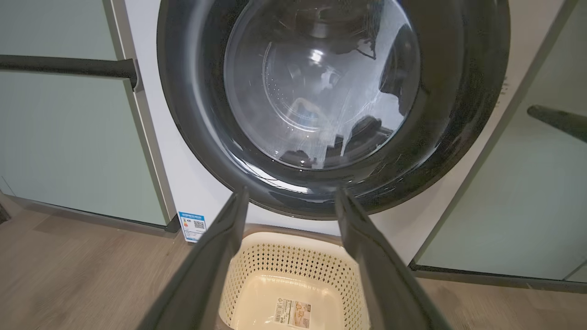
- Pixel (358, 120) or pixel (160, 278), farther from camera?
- Pixel (160, 278).
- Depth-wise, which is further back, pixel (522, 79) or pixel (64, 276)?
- Pixel (64, 276).
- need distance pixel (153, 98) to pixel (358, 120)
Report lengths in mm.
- Roughly 360 millimetres.
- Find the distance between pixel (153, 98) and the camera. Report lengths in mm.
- Roughly 392 millimetres.
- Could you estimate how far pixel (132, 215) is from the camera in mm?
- Roughly 597 millimetres.
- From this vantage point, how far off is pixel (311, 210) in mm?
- Roughly 432 millimetres.
